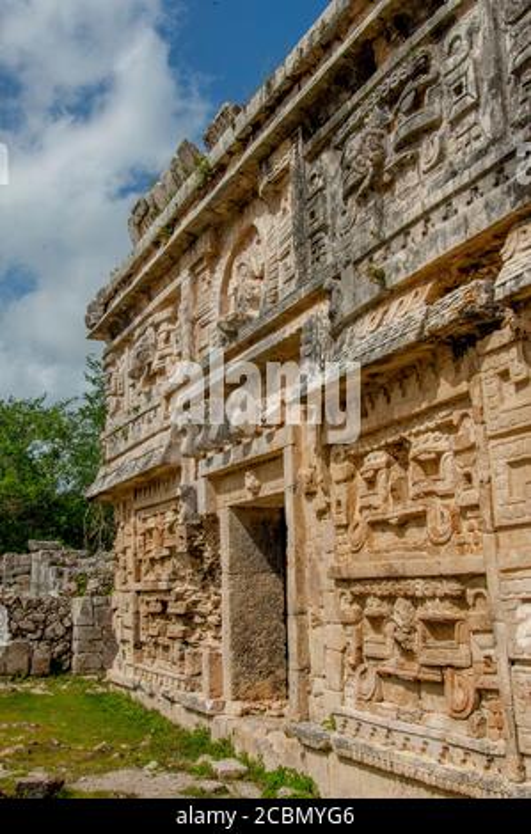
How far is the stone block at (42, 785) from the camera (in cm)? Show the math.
Opposite edges: (15, 786), (63, 787)
Actual size ≈ 32.1 cm
Size in pixels = √((63 - 15)² + (787 - 786)²) = 48 px
Focal length ≈ 850 px
Depth = focal length · actual size / size in pixels = 850 · 32.1 / 48 = 568.4 cm
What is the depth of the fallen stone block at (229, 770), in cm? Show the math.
Opposite edges: (211, 768), (247, 769)
Actual size ≈ 27.1 cm
Size in pixels = √((247 - 211)² + (769 - 768)²) = 36 px
Depth = focal length · actual size / size in pixels = 850 · 27.1 / 36 = 639.9 cm
